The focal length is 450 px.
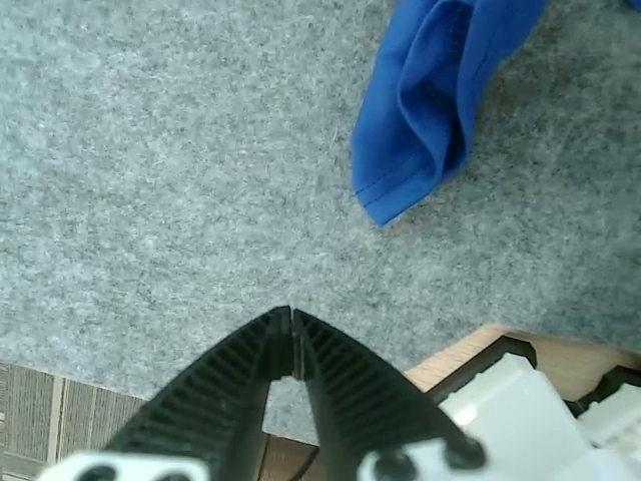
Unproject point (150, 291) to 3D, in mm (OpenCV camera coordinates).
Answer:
(-77, 23, 209)

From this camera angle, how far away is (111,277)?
0.681 ft

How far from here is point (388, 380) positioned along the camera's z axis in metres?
0.097

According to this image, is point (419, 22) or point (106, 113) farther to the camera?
point (106, 113)

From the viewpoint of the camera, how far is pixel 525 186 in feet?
0.590

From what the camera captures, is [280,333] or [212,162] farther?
[212,162]

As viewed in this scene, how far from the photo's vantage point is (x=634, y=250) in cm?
18.5

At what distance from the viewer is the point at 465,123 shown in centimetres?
15.4

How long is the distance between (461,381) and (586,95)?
13.1 centimetres

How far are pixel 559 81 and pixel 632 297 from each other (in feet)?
0.316

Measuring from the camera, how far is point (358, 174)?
0.579ft

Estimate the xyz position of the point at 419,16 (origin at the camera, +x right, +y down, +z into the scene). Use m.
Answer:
(0.031, -0.069, 0.139)

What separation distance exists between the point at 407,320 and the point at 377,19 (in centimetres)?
12.3

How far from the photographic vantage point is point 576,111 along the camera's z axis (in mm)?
170

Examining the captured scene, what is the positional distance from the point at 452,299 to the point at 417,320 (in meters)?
0.018

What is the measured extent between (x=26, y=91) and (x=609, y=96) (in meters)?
0.226

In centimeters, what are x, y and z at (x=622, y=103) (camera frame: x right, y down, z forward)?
(11.3, -5.1, 16.8)

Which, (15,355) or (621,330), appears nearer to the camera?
(621,330)

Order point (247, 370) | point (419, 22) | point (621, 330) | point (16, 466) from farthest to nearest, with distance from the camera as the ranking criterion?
point (16, 466) → point (621, 330) → point (419, 22) → point (247, 370)

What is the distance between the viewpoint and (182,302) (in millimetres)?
209

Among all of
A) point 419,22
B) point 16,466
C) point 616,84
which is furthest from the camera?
point 16,466

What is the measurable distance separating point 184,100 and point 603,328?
0.200 metres

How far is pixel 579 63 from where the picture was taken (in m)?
0.165
